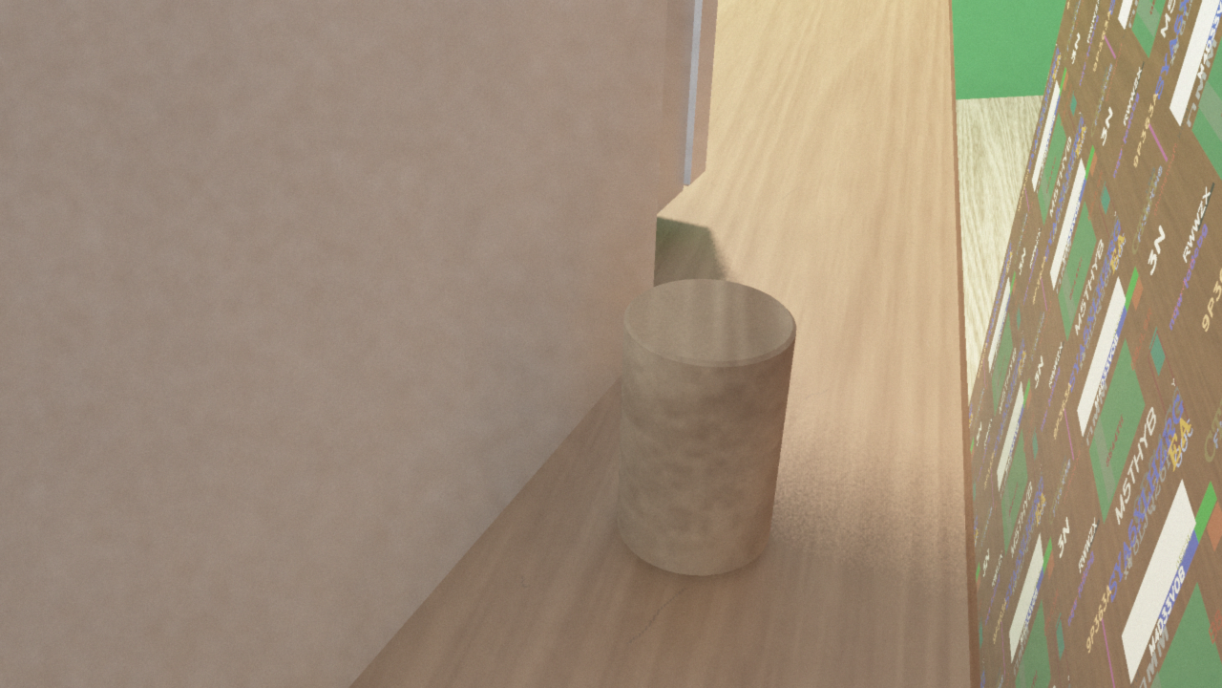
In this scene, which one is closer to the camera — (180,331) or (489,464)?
(180,331)

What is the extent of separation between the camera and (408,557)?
0.168 m

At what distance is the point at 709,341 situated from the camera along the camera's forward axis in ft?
0.542

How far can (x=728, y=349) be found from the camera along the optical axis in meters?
0.163

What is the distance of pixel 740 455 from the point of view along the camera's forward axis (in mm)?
170

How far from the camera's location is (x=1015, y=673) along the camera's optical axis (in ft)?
3.215

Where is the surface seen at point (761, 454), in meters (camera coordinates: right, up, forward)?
(0.024, -0.018, 0.173)

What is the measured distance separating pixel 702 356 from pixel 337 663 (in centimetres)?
7.1

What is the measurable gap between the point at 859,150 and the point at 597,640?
9.34 inches

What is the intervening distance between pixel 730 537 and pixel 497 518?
0.044 metres

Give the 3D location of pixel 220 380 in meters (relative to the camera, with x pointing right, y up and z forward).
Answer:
(-0.044, -0.004, 0.118)

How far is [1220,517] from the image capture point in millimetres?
547

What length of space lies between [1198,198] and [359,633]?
2.169 feet

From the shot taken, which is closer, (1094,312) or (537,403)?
(537,403)

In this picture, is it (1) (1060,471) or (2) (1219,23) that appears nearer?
(2) (1219,23)

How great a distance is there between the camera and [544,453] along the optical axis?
0.683ft

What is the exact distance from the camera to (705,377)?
161mm
